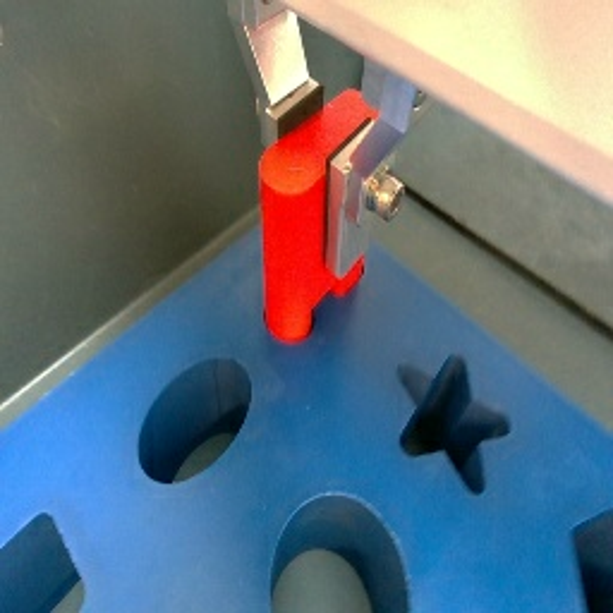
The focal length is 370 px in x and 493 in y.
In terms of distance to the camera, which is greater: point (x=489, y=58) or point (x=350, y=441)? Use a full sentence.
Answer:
Of the two, point (x=489, y=58) and point (x=350, y=441), the farther is point (x=350, y=441).
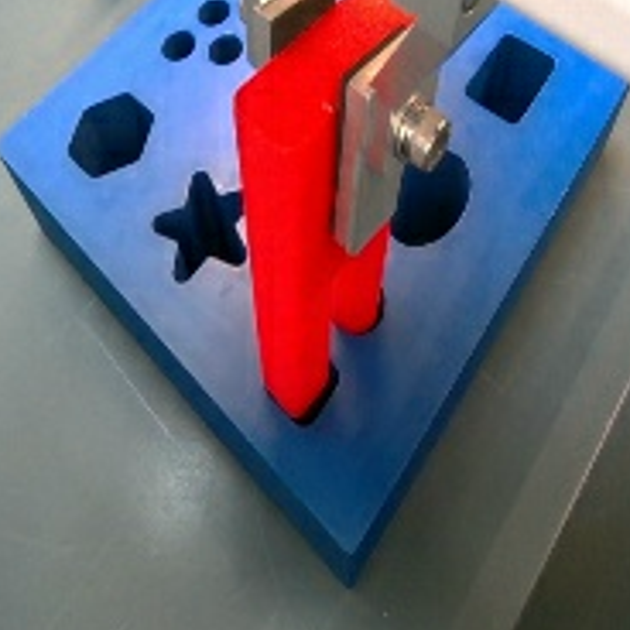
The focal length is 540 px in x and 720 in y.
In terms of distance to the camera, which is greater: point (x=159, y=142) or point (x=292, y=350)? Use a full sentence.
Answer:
Of the two, point (x=159, y=142) and point (x=292, y=350), the farther is point (x=159, y=142).
